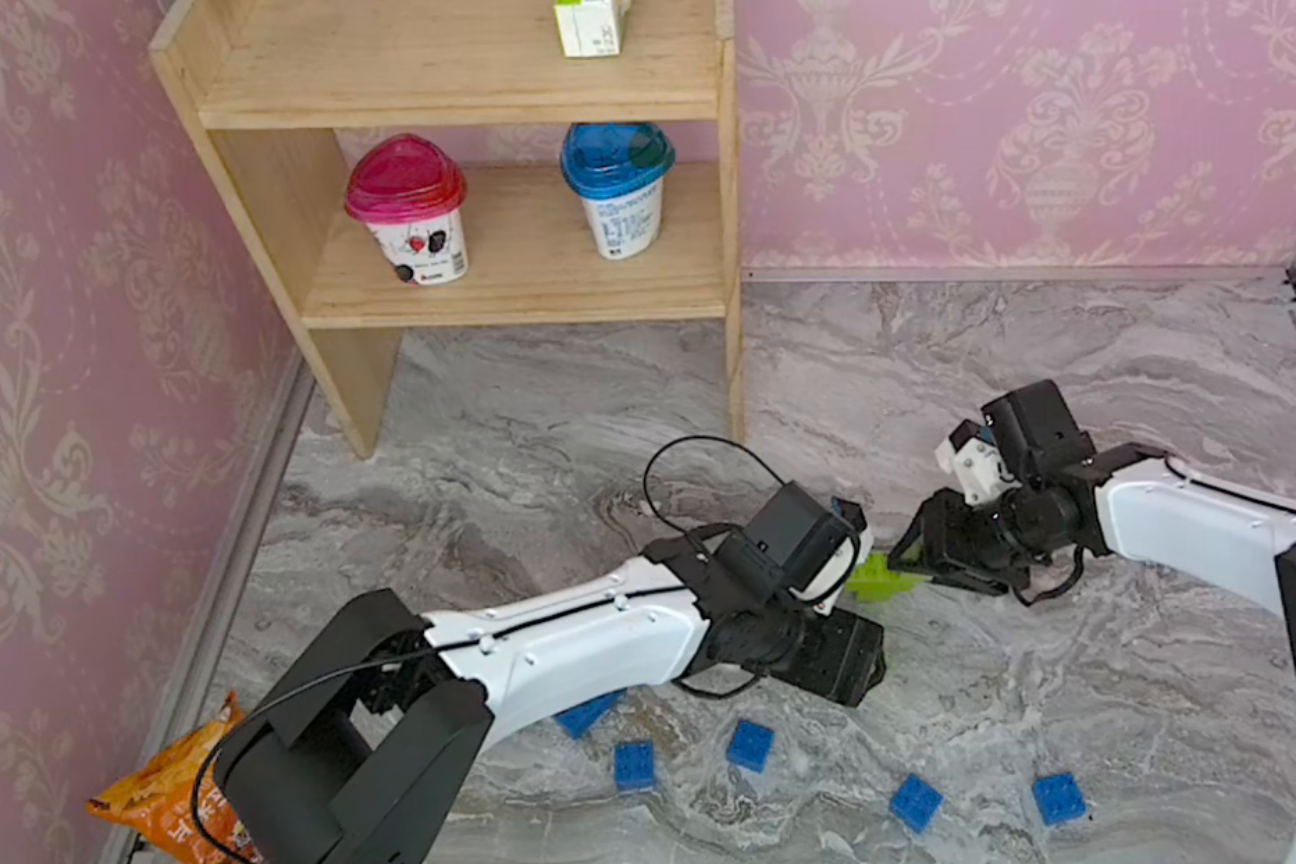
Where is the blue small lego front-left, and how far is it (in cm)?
(633, 763), 85.5 cm
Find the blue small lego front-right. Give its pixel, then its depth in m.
(1061, 800), 0.835 m
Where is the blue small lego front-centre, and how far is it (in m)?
(915, 800), 0.834 m
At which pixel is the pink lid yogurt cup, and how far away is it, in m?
(409, 188), 0.847 m
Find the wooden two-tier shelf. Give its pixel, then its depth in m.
(242, 29), 0.801 m
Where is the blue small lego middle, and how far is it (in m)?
(751, 745), 0.863 m
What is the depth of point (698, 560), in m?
0.665
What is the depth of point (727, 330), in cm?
93.3
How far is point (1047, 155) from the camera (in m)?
1.128
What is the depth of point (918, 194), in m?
1.171
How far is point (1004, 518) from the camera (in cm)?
82.5
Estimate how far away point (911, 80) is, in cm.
104.9
